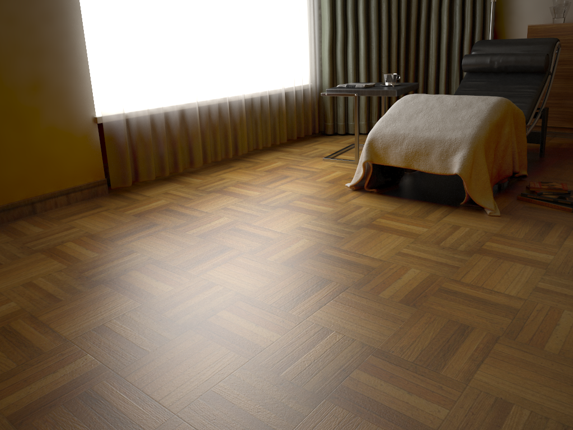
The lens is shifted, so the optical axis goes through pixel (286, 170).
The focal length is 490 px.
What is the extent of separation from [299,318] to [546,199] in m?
1.60

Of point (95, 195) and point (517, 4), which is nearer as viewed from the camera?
point (95, 195)

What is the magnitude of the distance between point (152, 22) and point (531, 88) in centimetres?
250

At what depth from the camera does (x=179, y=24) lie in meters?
3.19

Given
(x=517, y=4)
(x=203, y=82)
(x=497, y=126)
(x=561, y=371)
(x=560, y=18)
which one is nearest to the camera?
(x=561, y=371)

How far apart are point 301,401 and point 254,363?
0.20 meters

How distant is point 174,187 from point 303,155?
1105 millimetres

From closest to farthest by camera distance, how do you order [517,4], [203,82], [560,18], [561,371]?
[561,371] → [203,82] → [560,18] → [517,4]

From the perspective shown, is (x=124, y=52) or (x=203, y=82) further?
(x=203, y=82)

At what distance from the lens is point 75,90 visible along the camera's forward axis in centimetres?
280

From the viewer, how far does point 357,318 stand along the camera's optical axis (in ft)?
5.14

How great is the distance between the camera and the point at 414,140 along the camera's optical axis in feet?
8.43

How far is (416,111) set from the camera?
9.04 ft

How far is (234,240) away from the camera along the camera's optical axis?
223 cm

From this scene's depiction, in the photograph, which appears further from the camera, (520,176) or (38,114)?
(520,176)

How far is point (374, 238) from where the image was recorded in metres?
2.19

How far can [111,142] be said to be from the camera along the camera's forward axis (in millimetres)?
2932

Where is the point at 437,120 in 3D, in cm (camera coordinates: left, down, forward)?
(-80, -26, 262)

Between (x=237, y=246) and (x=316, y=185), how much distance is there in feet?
3.17

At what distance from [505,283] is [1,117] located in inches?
96.5

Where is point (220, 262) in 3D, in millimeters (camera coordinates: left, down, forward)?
(268, 374, 2016)

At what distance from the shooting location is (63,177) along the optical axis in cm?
281

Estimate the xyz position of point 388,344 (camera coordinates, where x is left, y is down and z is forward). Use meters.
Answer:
(-0.30, 0.50, 1.43)
